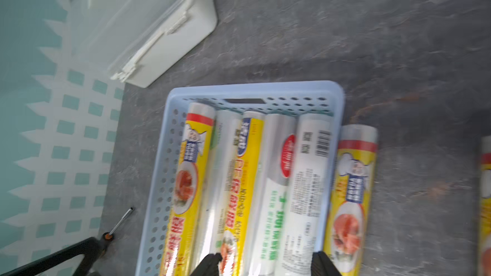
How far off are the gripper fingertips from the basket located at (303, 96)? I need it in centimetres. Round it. 17 centimetres
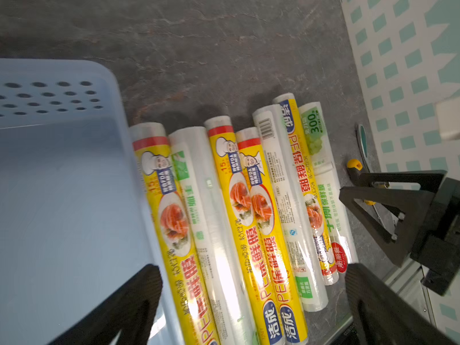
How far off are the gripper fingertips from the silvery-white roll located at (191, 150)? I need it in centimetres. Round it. 17 centimetres
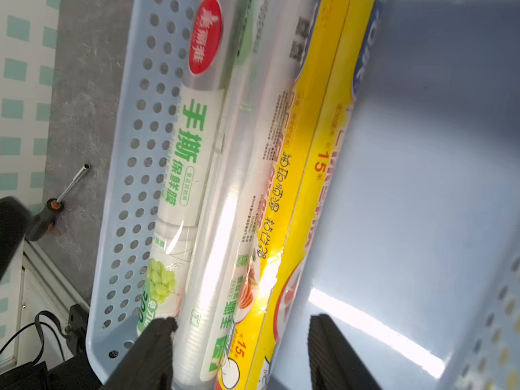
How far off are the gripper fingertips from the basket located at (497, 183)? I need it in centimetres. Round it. 16 centimetres
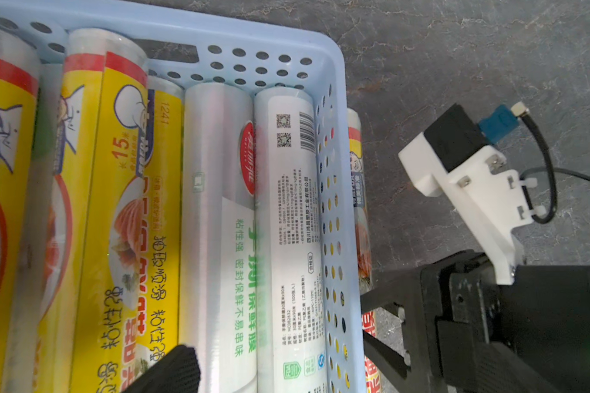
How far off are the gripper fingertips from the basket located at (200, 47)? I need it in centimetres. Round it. 19 centimetres
